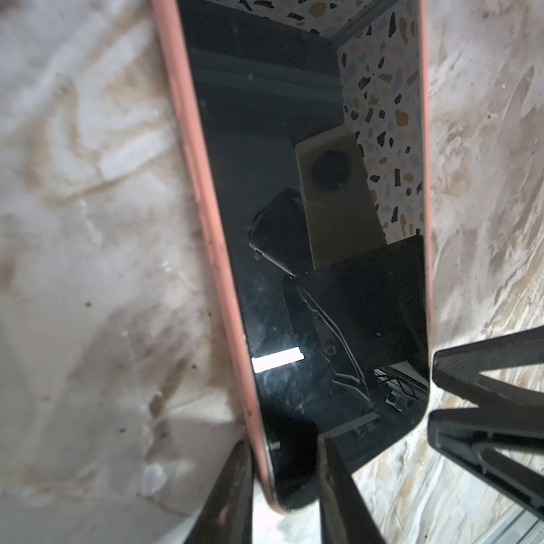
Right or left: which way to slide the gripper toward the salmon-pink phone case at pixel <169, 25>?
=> Pretty sure it's left.
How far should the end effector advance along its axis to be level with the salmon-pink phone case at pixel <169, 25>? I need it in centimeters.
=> Approximately 1.8 centimeters.
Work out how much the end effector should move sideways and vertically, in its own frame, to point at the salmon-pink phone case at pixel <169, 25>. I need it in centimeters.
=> It's 2.3 centimeters to the left and 10.4 centimeters up in the gripper's frame.
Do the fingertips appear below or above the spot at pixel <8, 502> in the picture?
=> In the picture, the fingertips are above the spot at pixel <8, 502>.
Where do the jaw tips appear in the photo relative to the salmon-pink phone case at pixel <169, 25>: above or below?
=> The jaw tips appear below the salmon-pink phone case at pixel <169, 25> in the photo.
